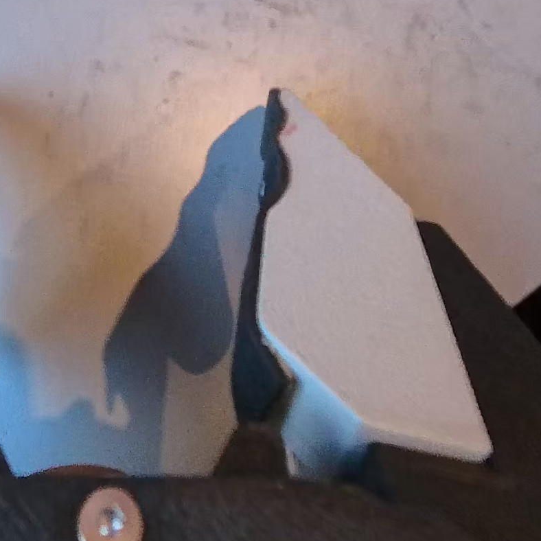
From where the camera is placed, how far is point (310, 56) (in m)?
0.162

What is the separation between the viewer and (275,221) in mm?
95

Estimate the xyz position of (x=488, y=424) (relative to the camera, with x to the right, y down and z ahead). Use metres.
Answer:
(0.022, 0.015, 0.076)

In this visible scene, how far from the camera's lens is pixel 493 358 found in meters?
0.083

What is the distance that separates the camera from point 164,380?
154 mm

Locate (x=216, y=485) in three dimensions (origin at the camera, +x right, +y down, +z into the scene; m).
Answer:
(-0.006, 0.019, 0.060)

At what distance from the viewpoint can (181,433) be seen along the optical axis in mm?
155

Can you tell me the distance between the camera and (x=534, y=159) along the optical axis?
18.1 cm

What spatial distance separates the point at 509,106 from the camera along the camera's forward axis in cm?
17.8

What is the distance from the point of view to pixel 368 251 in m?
0.092

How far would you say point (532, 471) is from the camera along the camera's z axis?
0.241ft
